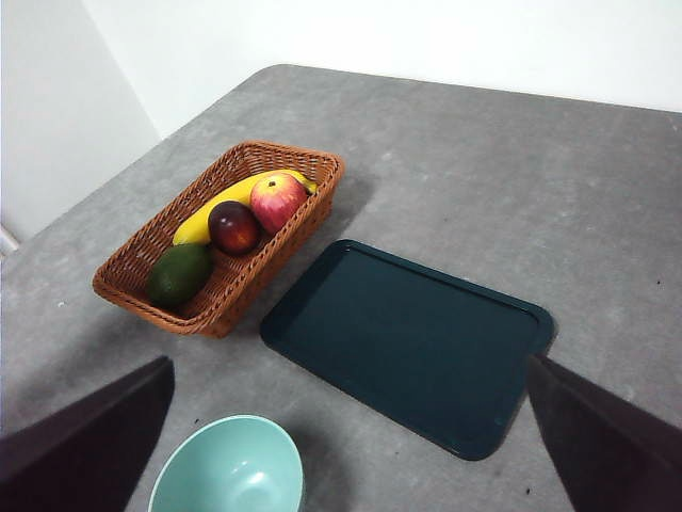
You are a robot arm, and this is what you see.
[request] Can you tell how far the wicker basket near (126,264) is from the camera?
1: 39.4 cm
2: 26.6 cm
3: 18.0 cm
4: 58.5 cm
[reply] 4: 58.5 cm
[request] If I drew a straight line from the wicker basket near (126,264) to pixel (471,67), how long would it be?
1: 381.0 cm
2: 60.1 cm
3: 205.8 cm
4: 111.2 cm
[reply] 2: 60.1 cm
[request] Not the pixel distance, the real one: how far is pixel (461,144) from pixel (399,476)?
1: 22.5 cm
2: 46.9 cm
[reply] 2: 46.9 cm
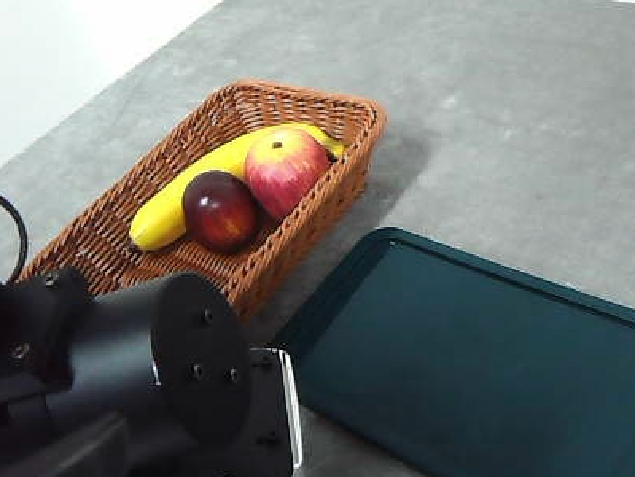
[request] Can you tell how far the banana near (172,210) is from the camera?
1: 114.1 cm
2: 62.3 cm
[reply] 2: 62.3 cm
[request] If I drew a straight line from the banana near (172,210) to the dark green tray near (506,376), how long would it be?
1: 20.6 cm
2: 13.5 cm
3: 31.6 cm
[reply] 3: 31.6 cm
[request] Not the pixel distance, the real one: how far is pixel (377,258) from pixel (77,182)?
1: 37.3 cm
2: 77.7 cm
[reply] 1: 37.3 cm
